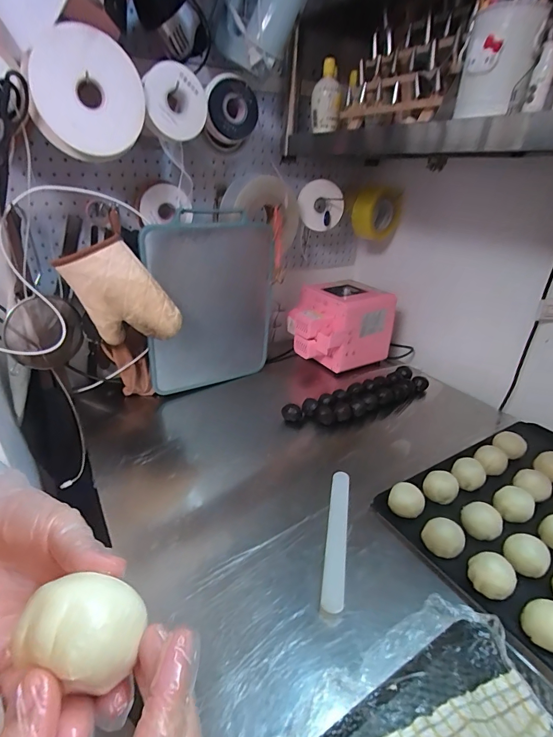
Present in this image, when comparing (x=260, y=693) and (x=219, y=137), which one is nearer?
(x=260, y=693)

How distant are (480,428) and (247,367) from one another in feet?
1.722

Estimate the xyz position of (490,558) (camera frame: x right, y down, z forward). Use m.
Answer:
(0.259, 0.231, 0.460)

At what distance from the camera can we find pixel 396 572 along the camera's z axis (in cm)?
48.8

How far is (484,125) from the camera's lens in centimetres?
50.6

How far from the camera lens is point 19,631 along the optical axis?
140mm

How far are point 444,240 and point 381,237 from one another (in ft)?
0.497

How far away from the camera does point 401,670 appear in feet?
1.209

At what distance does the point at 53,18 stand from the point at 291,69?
46.5 centimetres

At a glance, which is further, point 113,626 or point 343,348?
point 343,348

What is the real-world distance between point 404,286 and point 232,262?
0.535m

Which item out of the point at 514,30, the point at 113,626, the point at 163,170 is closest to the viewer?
the point at 113,626

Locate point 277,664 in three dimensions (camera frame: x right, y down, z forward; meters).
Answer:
(0.001, 0.309, 0.389)

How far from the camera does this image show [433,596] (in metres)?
0.440

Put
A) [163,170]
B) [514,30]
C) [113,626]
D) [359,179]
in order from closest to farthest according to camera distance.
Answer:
[113,626], [514,30], [163,170], [359,179]

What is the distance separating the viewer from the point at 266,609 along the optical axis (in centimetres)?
44.2

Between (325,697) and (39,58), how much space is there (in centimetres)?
87.1

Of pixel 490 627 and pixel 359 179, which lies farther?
pixel 359 179

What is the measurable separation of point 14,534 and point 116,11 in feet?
2.437

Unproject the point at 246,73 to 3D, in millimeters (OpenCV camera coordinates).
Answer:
(-57, -564, 754)

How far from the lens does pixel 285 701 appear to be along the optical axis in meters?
0.358

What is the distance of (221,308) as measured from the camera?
0.853m

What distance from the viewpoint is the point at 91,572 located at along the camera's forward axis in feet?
0.530
